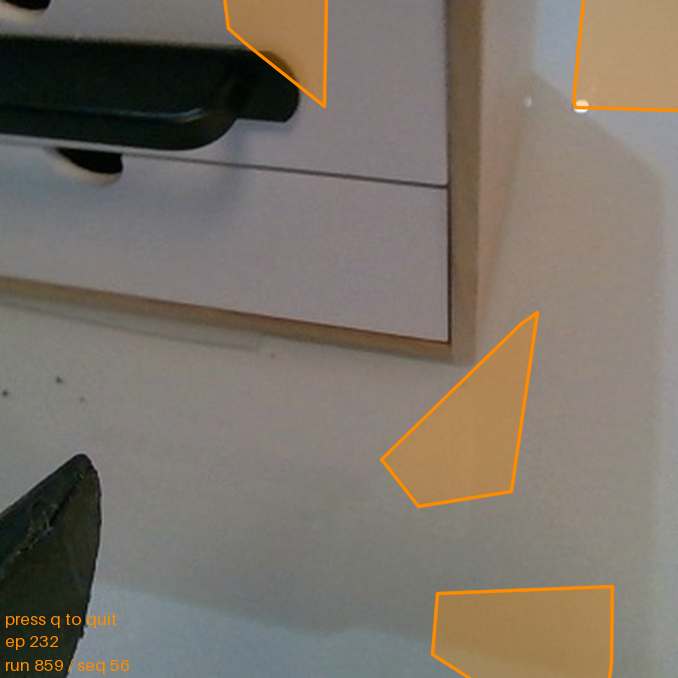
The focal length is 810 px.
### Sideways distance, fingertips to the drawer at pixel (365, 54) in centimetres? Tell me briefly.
That's 0.9 cm left.

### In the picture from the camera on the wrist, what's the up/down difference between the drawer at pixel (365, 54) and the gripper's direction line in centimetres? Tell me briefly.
Roughly 0.6 cm up.

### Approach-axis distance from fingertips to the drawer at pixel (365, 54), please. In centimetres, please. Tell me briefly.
20.5 cm in the pointing direction.

